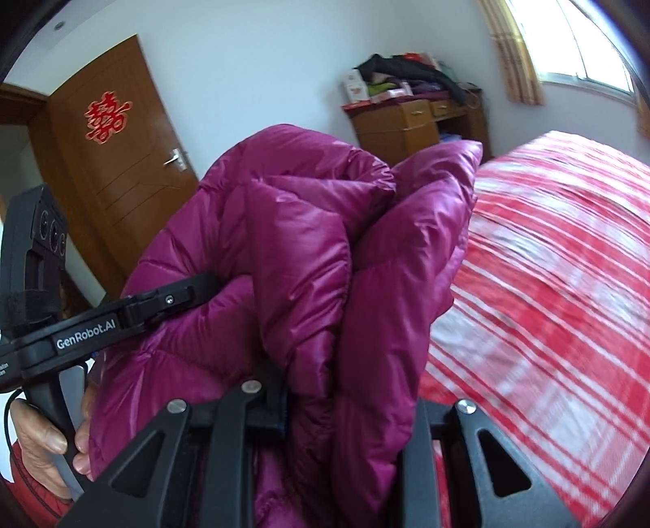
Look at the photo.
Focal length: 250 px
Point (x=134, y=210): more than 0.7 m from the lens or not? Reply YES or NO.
YES
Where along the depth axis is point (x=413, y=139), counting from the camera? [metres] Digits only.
1.39
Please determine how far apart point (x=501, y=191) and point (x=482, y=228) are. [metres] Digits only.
0.16
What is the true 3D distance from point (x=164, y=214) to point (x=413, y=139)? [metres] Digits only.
1.76
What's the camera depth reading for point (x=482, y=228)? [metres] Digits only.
0.31
